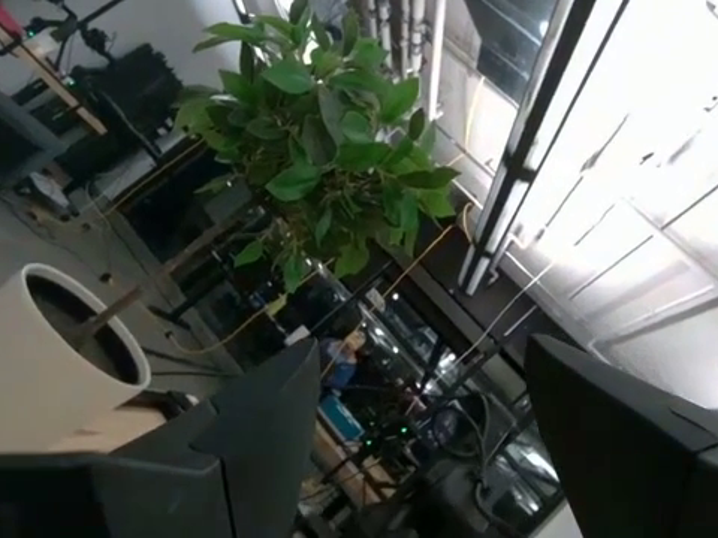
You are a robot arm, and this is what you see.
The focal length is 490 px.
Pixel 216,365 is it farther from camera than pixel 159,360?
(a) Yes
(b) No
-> (a)
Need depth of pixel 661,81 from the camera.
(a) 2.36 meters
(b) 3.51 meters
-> (a)
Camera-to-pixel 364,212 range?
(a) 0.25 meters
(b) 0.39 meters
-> (b)
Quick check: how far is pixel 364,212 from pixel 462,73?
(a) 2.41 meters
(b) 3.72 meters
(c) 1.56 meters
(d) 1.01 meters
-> (b)
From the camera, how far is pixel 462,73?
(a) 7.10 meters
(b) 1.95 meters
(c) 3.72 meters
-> (c)
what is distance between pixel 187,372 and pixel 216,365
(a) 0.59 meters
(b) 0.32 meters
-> (a)
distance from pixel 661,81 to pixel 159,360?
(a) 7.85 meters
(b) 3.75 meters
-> (b)
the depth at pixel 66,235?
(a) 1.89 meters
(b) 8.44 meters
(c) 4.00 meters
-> (c)
